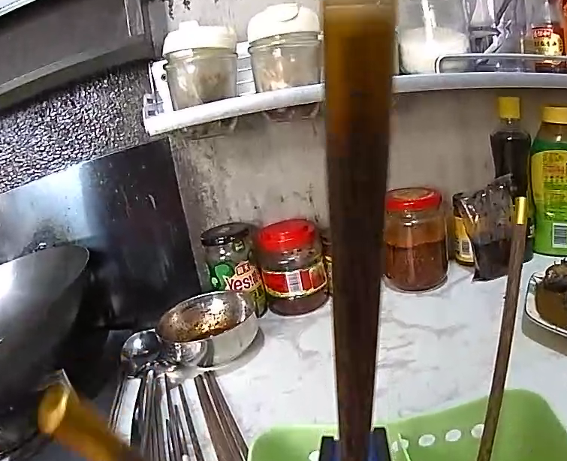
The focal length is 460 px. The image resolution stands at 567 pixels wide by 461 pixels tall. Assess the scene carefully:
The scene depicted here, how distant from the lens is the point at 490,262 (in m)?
0.60

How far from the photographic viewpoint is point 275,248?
0.59 m

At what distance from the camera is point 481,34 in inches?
20.37

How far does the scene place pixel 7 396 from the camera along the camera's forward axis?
1.200 feet

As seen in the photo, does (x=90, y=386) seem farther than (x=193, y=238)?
No

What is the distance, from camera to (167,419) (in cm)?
43.7

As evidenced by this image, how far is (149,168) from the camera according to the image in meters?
0.60

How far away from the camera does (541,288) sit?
0.49 meters

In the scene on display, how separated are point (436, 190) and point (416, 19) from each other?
262mm

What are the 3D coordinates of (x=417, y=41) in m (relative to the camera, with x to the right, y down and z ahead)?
(0.149, -0.233, 0.508)

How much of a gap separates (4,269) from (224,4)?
1.511 ft

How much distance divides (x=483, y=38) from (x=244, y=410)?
522 mm

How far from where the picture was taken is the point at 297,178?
2.087ft

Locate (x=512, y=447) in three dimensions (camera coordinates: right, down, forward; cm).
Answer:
(11.5, 10.6, 19.3)

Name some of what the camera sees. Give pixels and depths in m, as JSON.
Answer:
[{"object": "green perforated utensil holder", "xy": [508, 441], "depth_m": 0.195}, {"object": "upright chopstick", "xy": [358, 224], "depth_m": 0.053}]

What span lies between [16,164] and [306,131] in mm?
405

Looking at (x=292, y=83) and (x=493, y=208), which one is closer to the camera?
(x=292, y=83)
